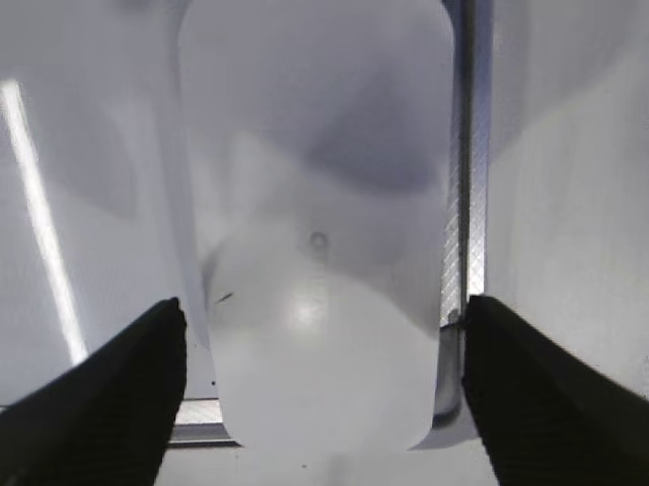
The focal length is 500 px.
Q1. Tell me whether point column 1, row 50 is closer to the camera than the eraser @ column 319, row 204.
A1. no

